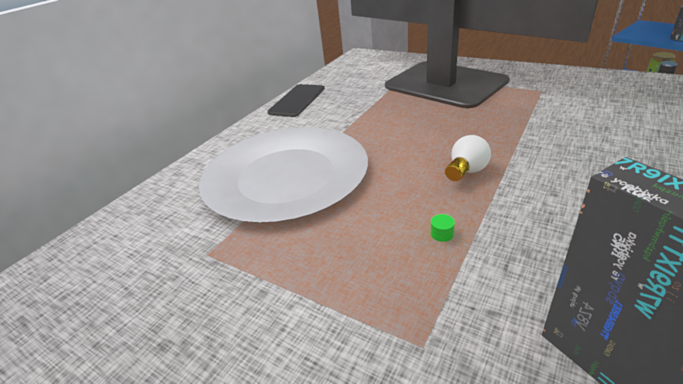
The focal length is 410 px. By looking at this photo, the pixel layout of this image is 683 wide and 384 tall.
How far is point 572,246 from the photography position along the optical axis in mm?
309

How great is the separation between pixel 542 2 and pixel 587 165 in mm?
282

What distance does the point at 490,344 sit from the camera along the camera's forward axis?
14.92 inches

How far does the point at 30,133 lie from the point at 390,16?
0.69 m

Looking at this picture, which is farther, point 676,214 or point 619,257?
point 619,257

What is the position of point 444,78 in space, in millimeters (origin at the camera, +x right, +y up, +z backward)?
(208, 230, -828)

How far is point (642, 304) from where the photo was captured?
277mm

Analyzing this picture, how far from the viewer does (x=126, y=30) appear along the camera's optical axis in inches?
27.83

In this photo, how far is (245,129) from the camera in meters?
0.79

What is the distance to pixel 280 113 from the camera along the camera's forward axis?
0.82m

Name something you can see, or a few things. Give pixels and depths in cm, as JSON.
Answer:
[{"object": "cylinder", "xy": [442, 228], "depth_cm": 48.1}, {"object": "phone", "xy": [296, 100], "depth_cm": 85.9}, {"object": "monitor", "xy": [477, 17], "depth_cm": 74.5}, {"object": "bulb", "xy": [468, 157], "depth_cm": 56.2}]

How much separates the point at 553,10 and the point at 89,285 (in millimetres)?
781

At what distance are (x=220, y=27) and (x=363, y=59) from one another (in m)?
0.36

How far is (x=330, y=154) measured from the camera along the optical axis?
67.2 cm

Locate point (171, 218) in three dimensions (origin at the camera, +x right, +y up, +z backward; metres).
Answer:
(-0.245, -0.038, -0.587)

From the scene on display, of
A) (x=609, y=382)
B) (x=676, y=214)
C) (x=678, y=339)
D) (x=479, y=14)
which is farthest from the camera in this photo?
(x=479, y=14)

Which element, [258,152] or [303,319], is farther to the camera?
[258,152]

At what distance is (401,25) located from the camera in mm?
2280
